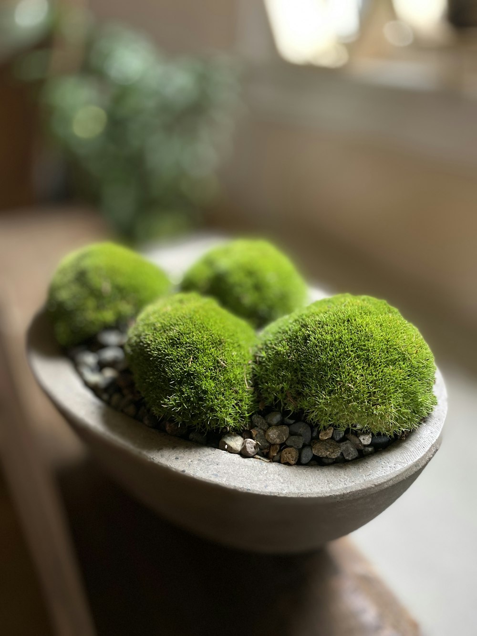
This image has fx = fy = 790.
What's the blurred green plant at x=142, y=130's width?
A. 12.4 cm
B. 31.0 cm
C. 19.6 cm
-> B.
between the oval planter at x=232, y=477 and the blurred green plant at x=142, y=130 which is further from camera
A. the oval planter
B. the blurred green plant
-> B.
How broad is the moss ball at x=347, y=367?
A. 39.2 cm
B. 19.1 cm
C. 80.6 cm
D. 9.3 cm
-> D.
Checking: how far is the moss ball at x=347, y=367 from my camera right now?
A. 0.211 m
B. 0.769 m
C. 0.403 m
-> C.
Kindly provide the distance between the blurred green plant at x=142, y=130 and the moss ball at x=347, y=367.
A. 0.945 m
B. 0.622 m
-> A.
